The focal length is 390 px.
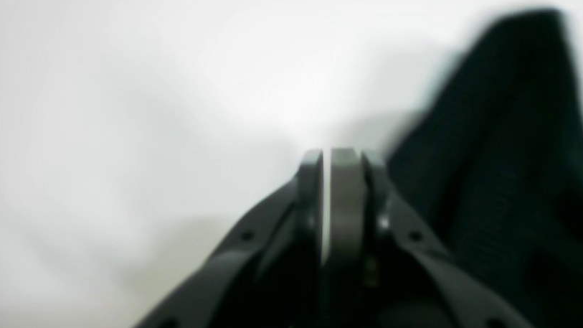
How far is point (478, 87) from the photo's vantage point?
0.139 meters

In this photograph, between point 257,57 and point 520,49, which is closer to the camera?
point 520,49

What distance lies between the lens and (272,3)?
20.7cm

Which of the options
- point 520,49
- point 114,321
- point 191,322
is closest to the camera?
point 191,322

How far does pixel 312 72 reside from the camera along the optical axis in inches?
7.35

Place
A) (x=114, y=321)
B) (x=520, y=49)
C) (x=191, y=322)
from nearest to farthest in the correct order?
(x=191, y=322) → (x=520, y=49) → (x=114, y=321)

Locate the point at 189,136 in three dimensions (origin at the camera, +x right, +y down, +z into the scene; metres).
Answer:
(-0.050, -0.013, 0.205)

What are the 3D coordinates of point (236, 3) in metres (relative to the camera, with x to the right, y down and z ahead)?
(-0.028, -0.083, 0.216)

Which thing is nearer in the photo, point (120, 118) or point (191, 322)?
point (191, 322)

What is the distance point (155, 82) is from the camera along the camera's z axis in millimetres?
223

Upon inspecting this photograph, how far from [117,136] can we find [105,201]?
3.5cm

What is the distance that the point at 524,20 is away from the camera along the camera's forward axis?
5.76 inches

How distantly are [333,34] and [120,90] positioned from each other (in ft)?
0.404

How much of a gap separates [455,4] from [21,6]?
10.81 inches

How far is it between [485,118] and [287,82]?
92mm

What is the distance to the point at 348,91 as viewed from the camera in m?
0.177

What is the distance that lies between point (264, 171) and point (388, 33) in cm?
8.4

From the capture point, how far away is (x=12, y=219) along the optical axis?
0.238m

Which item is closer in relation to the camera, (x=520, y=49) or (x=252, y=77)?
(x=520, y=49)

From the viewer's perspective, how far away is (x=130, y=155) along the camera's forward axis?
0.216m

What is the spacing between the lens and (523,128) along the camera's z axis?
0.132 meters

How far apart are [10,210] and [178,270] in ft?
0.399

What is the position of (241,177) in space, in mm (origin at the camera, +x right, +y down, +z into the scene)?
(-23, 7, 187)
